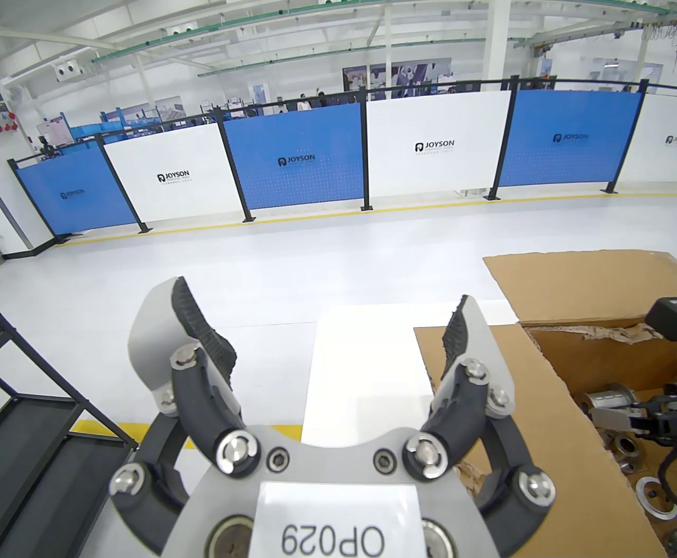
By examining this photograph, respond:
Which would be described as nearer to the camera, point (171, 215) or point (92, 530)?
point (92, 530)

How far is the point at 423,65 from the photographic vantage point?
7715 mm

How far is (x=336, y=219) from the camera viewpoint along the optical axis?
2846 millimetres

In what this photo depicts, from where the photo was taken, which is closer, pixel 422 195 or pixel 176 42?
pixel 422 195

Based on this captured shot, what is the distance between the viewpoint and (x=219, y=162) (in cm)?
270.9

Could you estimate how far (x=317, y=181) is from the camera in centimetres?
279.6

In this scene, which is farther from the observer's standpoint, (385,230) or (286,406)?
(385,230)

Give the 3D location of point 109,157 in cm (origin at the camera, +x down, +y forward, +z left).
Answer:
(-144.5, 268.2, 248.5)

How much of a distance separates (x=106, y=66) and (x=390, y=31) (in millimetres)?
8616

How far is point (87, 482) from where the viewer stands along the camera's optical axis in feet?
2.839

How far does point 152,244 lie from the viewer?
278.7cm

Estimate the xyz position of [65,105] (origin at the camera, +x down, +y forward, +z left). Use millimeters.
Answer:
(-5863, 7293, 8594)

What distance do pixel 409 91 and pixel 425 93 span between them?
0.931ft

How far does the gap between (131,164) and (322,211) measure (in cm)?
223.5

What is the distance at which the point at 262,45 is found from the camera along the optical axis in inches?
278.99

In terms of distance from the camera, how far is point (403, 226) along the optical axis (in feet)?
8.245

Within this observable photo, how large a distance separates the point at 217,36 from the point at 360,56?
4226 mm

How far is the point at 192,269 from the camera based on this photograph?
7.283 ft

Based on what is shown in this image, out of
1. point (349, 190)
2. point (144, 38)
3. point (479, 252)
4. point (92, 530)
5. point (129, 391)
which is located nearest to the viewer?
point (92, 530)

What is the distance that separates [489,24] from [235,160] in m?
2.819

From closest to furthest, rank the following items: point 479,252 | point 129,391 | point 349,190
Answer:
point 129,391
point 479,252
point 349,190

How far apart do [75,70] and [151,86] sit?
2.317m

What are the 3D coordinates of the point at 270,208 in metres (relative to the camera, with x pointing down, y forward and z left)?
(-0.978, 3.184, 0.747)
